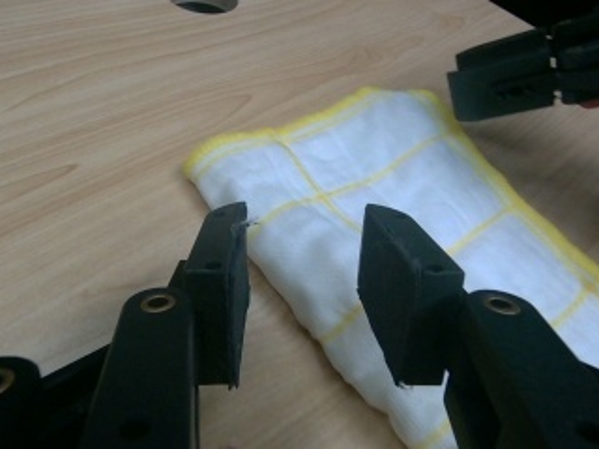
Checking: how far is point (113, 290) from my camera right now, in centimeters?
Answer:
Roughly 13.9 cm.
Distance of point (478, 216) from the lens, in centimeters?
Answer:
Somewhere near 19.6 cm.
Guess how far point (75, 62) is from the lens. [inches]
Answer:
8.1 in or so.
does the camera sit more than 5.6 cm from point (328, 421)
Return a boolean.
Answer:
True
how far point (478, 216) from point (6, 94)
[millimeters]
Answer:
~230 mm
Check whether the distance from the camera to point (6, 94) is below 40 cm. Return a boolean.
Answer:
True
